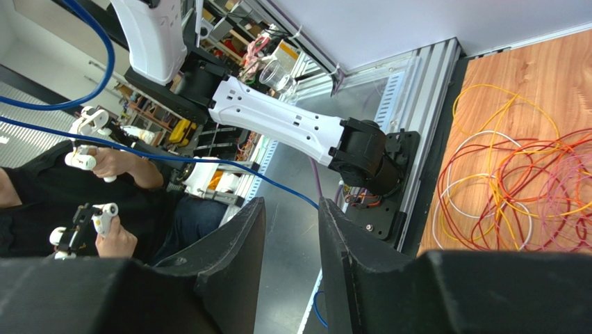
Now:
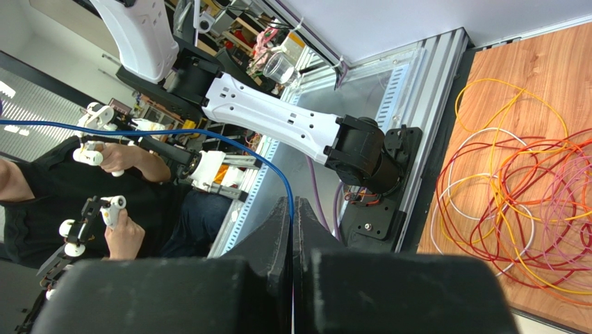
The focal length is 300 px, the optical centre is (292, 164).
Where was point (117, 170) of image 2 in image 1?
[110, 176]
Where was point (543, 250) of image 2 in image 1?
[541, 244]
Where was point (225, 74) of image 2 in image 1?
[231, 77]
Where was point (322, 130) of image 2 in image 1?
[326, 132]
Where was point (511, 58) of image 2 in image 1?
[502, 66]
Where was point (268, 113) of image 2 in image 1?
[274, 115]
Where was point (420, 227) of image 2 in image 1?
[421, 227]
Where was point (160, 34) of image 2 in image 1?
[174, 36]
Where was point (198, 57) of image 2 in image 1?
[205, 60]
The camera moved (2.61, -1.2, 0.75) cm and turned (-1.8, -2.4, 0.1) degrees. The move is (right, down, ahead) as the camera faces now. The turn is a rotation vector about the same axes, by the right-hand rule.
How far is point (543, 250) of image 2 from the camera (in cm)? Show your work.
Match in image 1: (541, 244)
Lens distortion: small
Corrected for the turn = (541, 244) rotated by (1.8, 2.4, -0.1) degrees = (561, 236)
Parallax in x = 561 - 543 = 18 px
Pixels from centre = 561 - 292 = 269 px
Depth = (focal length * move right - pixels from centre * move ahead) / parallax = (300 * 2.61 - 269 * 0.75) / 18 = (783 - 201.75) / 18 = 581.25 / 18 = 32.3 cm
